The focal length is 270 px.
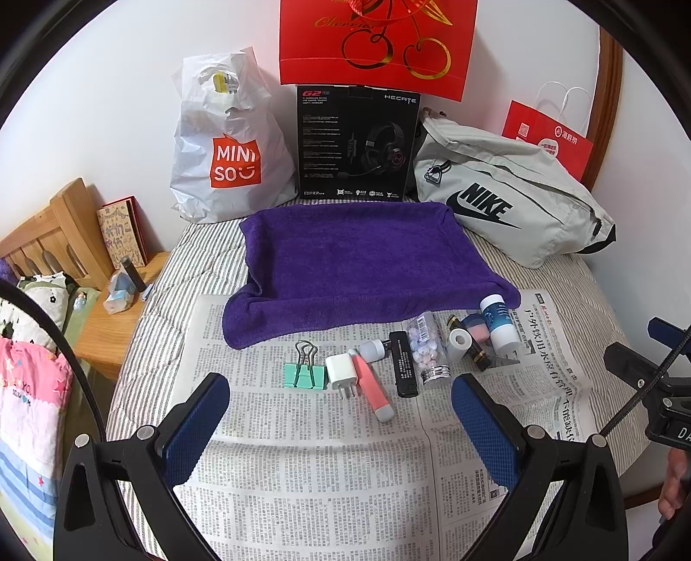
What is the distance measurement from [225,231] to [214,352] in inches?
9.88

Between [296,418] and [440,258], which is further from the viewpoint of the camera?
[440,258]

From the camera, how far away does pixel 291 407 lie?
0.25 metres

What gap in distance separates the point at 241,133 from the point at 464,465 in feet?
1.61

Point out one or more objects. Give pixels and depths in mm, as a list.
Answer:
- wooden nightstand (116,327): 484 mm
- black stick (404,365): 276 mm
- newspaper (328,465): 203 mm
- purple towel (358,258): 389 mm
- grey Nike bag (510,202): 365 mm
- pink tube (373,388): 258 mm

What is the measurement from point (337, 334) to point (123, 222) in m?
0.71

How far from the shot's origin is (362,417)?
9.71 inches

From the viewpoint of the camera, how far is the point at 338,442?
0.23 m

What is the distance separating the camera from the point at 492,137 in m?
0.34

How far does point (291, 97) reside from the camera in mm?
376

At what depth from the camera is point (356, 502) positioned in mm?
184

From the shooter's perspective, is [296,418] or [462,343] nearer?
[296,418]

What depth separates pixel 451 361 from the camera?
29.1 centimetres

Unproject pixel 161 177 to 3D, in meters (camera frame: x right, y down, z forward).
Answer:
(-0.463, -0.314, 0.512)

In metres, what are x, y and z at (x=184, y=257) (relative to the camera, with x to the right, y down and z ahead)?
(-0.269, -0.072, 0.394)

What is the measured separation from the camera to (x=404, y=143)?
41.4 centimetres

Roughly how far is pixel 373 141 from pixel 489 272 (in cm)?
29.9
